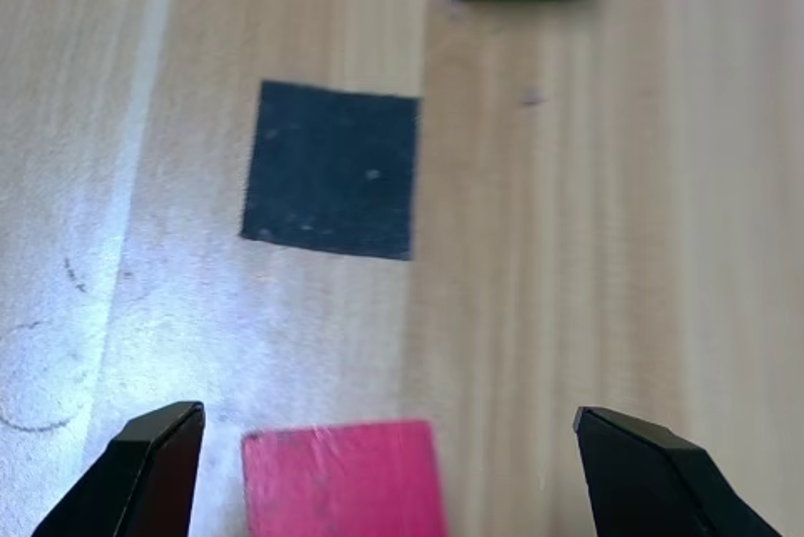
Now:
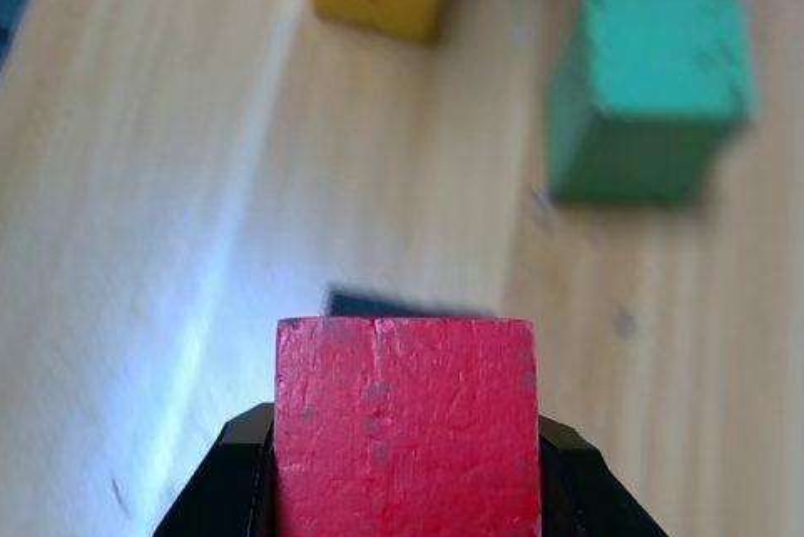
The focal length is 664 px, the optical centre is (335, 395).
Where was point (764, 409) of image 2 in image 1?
[655, 161]
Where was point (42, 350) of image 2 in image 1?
out of view
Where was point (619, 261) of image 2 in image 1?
[522, 45]
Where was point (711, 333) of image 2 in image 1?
[606, 102]
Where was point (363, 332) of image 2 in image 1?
moved
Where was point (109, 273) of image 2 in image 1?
[39, 75]
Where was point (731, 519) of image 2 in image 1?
[635, 252]
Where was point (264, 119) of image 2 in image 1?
out of view
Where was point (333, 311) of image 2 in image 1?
[265, 99]
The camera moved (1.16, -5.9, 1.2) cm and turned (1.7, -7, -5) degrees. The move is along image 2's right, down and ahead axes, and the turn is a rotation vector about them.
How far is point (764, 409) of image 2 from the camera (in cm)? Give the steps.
Match in image 1: (655, 161)
Lens distortion: small
With the camera's turn undone = (655, 161) rotated by (-1.7, 7, 5) degrees = (778, 201)
Parallax in y = 201 - 409 = -208 px
Pixels from centre = 201 - 395 = -194 px
Depth = (focal length * move down - pixels from centre * move ahead) / parallax = (664 * (-5.9) - (-194) * 1.2) / (-208) = (-3917.6 - (-232.8)) / (-208) = -3684.8 / (-208) = 17.7 cm
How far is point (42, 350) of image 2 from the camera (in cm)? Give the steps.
Match in image 1: out of view, so can't triangulate
Depth ~ 18.8 cm
